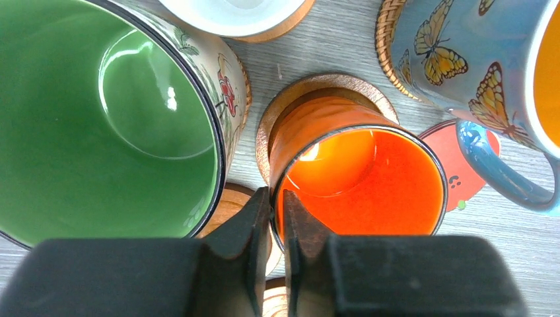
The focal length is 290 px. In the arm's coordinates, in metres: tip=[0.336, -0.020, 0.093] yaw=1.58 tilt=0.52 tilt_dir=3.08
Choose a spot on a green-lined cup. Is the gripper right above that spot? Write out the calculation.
Green-lined cup: pixel (123, 87)
Where the gripper would land: (272, 164)
Offset right in the image ≈ -0.101 m
Offset up in the image ≈ 0.047 m
Image right, in the arm's axes = (cos(yaw), sin(yaw)) = (cos(1.58), sin(1.58)) = (-0.009, 1.000)
Image up, in the arm's axes = (-sin(yaw), cos(yaw)) = (-1.000, -0.009)
Move = offset right × image right + offset up × image up = -0.101 × (-0.009, 1.000) + 0.047 × (-1.000, -0.009) = (-0.046, -0.101) m
New position = tip + move = (0.336, -0.020) + (-0.046, -0.101) = (0.290, -0.121) m
Distance to move = √((-0.046)² + (-0.101)²) = 0.111 m
Lined up (within 0.02 m)? 0.111 ≥ 0.02, so no
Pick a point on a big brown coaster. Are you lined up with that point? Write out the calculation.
Big brown coaster: pixel (337, 85)
Where the gripper would land: (272, 164)
Offset right in the image ≈ 0.045 m
Offset up in the image ≈ 0.049 m
Image right, in the arm's axes = (cos(yaw), sin(yaw)) = (cos(1.58), sin(1.58)) = (-0.009, 1.000)
Image up, in the arm's axes = (-sin(yaw), cos(yaw)) = (-1.000, -0.009)
Move = offset right × image right + offset up × image up = 0.045 × (-0.009, 1.000) + 0.049 × (-1.000, -0.009) = (-0.049, 0.045) m
New position = tip + move = (0.336, -0.020) + (-0.049, 0.045) = (0.287, 0.025) m
Distance to move = √((-0.049)² + 0.045²) = 0.067 m
Lined up (within 0.02 m)? 0.067 ≥ 0.02, so no
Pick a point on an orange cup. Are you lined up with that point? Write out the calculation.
Orange cup: pixel (360, 170)
Where the gripper would land: (272, 164)
Offset right in the image ≈ 0.065 m
Offset up in the image ≈ -0.010 m
Image right, in the arm's axes = (cos(yaw), sin(yaw)) = (cos(1.58), sin(1.58)) = (-0.009, 1.000)
Image up, in the arm's axes = (-sin(yaw), cos(yaw)) = (-1.000, -0.009)
Move = offset right × image right + offset up × image up = 0.065 × (-0.009, 1.000) + (-0.010) × (-1.000, -0.009) = (0.009, 0.065) m
New position = tip + move = (0.336, -0.020) + (0.009, 0.065) = (0.345, 0.045) m
Distance to move = √(0.009² + 0.065²) = 0.066 m
Lined up (within 0.02 m)? 0.066 ≥ 0.02, so no
